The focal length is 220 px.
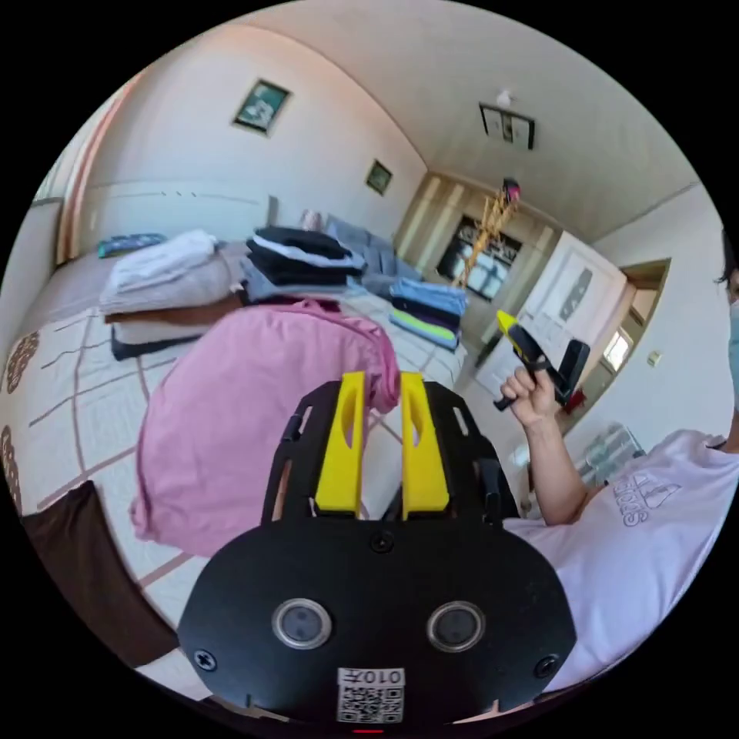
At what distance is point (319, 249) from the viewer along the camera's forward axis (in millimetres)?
657

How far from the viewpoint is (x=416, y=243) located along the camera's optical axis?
3527mm

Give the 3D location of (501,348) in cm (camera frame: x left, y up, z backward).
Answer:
(-155.3, 35.2, -231.0)

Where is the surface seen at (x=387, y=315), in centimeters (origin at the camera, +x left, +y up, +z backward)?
(-9.3, 36.1, -123.4)

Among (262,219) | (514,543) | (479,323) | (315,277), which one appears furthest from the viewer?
(479,323)

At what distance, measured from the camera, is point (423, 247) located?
3482mm

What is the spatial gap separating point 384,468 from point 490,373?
2516 mm

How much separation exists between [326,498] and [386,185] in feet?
13.032

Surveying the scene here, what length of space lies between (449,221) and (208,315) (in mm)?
4074

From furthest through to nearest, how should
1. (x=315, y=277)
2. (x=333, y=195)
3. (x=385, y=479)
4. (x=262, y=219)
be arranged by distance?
(x=333, y=195)
(x=262, y=219)
(x=315, y=277)
(x=385, y=479)

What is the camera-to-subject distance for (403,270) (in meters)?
3.296

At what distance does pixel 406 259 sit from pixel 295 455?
14.209 ft

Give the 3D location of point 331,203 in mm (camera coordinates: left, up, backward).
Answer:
(523, 2255, -2246)

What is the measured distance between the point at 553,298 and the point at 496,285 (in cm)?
157.6

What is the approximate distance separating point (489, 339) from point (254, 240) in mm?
3830

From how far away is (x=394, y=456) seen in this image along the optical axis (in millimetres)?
471

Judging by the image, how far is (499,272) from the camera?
3.072 m

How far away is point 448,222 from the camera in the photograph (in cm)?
308.7

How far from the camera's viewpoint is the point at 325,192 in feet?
6.788

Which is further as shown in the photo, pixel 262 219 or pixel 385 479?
pixel 262 219

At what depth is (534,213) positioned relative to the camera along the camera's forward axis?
2.288 m

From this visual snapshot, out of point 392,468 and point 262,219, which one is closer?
point 392,468

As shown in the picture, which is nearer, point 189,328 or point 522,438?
point 189,328
